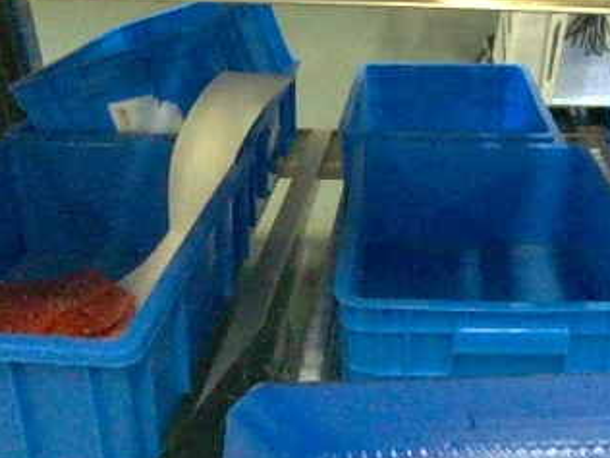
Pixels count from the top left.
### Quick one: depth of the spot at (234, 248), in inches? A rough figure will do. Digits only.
42

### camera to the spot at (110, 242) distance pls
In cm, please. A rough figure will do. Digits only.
115

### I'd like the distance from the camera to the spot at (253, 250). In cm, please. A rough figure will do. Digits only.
116

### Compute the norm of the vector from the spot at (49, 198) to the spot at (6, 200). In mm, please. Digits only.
54

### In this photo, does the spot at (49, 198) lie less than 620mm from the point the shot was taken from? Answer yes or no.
No.

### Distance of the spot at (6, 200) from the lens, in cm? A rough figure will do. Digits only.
110

